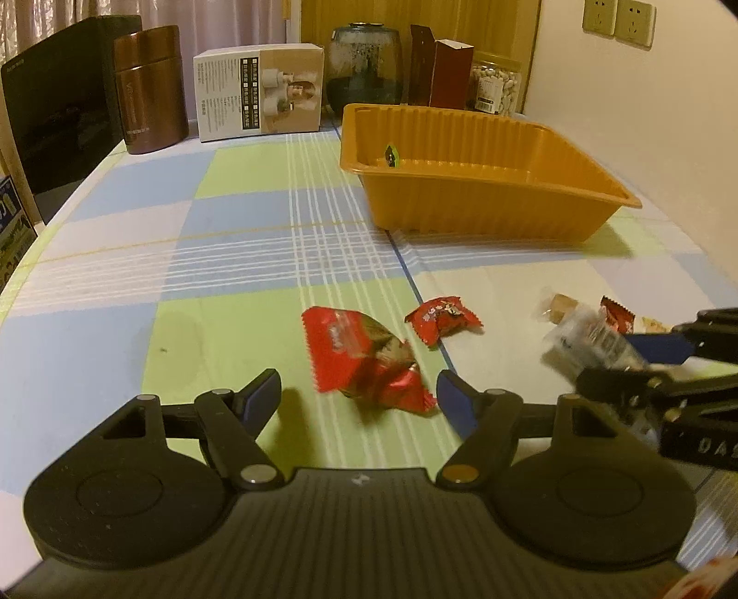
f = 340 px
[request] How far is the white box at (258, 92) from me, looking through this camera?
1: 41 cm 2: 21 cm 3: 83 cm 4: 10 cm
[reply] 1
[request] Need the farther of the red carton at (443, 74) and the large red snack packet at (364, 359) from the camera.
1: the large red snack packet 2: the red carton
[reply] 2
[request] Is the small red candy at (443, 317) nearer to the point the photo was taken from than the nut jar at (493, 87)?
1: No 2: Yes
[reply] 2
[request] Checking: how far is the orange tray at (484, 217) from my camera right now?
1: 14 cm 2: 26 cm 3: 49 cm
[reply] 2
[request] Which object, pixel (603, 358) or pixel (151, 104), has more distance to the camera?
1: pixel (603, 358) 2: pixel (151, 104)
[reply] 2
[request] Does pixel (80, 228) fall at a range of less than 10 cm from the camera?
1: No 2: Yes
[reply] 1
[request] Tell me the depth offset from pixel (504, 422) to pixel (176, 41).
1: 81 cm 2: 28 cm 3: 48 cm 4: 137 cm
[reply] 2
